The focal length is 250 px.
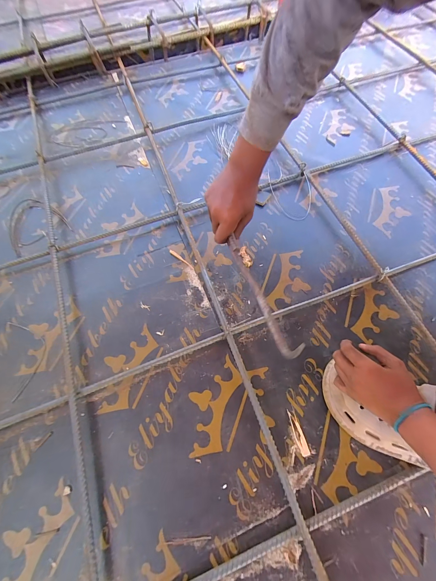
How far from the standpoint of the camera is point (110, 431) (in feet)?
1.410

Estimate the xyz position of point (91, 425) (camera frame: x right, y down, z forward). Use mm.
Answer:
(-218, 233, 433)

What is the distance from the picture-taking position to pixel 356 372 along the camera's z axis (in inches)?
14.89

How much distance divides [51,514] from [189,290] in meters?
0.423

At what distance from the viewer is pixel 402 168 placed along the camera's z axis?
678 millimetres

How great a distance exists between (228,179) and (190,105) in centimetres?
57.0

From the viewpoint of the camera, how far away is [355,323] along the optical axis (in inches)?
19.61

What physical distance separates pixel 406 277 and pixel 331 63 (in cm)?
44.0

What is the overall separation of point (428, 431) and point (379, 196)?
0.540 m

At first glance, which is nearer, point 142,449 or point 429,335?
point 142,449

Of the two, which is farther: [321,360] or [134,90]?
[134,90]

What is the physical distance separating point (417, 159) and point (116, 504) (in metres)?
1.011

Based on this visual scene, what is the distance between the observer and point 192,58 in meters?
0.907

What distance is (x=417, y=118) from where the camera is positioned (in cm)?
74.0

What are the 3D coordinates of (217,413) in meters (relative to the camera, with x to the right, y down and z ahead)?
(-0.001, 0.213, 0.435)

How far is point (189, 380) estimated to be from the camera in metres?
0.460

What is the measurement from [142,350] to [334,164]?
0.662 meters

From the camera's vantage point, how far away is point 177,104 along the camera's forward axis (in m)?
0.787

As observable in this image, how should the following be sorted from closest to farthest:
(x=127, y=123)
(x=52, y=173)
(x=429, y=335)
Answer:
(x=429, y=335) < (x=52, y=173) < (x=127, y=123)

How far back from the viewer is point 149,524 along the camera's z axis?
0.376 metres

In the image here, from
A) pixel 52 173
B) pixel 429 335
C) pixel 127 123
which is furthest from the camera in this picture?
pixel 127 123

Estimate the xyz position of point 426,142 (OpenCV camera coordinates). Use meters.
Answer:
(0.590, -0.420, 0.709)

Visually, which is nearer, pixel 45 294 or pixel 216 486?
pixel 216 486
